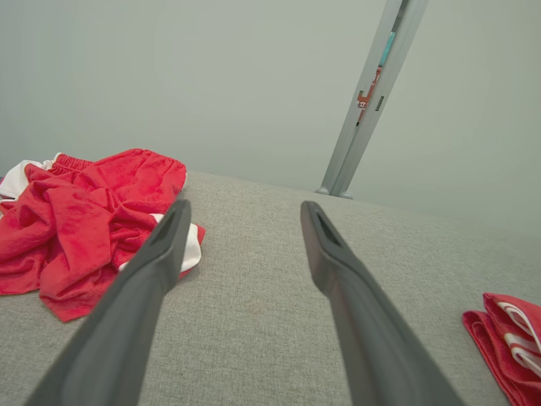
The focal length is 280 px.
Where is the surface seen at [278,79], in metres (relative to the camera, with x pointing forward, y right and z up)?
(0.629, 0.018, 0.284)

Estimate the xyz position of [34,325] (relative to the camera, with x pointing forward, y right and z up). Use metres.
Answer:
(0.174, -0.167, -0.087)

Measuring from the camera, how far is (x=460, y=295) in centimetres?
30.8

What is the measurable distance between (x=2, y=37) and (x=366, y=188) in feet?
3.239

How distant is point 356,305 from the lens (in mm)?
70

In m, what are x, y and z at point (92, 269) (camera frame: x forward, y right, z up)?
(0.191, -0.132, -0.050)

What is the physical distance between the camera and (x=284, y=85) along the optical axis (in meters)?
0.637

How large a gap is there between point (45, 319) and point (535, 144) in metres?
1.013

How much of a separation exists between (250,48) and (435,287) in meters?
0.559

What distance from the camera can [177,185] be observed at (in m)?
0.305

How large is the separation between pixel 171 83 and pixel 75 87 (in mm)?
248

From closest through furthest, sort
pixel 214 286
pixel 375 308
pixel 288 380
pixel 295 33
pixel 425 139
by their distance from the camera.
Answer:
pixel 375 308, pixel 288 380, pixel 214 286, pixel 295 33, pixel 425 139

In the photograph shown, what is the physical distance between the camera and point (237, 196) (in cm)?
37.9

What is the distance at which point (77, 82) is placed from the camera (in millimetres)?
605

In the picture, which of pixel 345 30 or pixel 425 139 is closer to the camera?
pixel 345 30

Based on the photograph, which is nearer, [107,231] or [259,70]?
[107,231]

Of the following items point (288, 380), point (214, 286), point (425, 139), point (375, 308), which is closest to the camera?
point (375, 308)

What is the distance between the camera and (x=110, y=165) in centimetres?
30.7

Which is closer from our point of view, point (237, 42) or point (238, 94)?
point (237, 42)

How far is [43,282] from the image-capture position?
17.9 cm

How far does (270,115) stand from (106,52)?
40.9 centimetres

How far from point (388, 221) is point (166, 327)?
33.8 cm

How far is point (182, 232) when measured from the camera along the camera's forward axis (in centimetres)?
8.9
